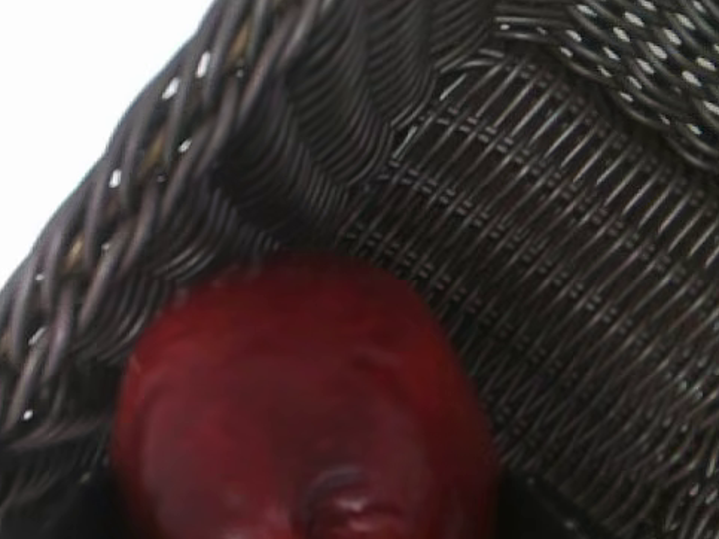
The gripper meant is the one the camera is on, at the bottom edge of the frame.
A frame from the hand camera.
[request] Tell me the gap between the fingertips and the apple.
(1) 0.008 meters (2) 0.029 meters (3) 0.004 meters (4) 0.016 meters
[reply] (2) 0.029 meters
